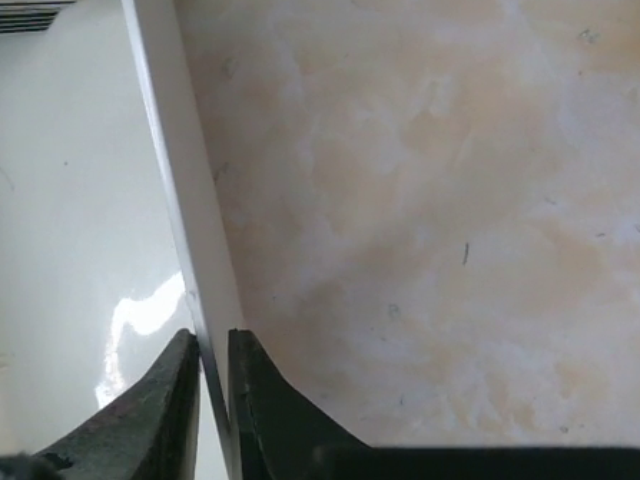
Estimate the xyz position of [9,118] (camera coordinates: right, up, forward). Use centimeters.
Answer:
(-11.4, 4.5, 21.4)

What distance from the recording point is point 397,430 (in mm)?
218

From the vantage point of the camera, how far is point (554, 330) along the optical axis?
22.0 cm

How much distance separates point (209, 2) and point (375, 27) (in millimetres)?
60

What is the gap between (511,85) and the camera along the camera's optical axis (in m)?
0.22

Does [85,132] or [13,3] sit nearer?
[13,3]

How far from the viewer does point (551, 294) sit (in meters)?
0.22

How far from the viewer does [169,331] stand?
21.4 cm

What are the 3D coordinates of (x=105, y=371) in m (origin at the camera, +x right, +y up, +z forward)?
(-0.078, -0.048, 0.214)

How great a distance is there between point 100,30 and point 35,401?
0.452 ft

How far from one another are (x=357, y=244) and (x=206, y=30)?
0.307 ft

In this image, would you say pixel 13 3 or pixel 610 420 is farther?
pixel 610 420

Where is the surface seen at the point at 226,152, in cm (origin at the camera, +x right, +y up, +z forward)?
(-3.4, 3.1, 22.0)

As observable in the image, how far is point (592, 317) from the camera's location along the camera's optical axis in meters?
0.22

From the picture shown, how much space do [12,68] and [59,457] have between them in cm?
18.8

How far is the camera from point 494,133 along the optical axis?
222 millimetres

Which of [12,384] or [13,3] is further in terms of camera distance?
[12,384]

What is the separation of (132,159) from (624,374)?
18.2 centimetres

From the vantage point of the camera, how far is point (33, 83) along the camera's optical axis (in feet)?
0.70

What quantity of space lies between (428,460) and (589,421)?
20.8 centimetres

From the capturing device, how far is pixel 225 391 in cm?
14.3
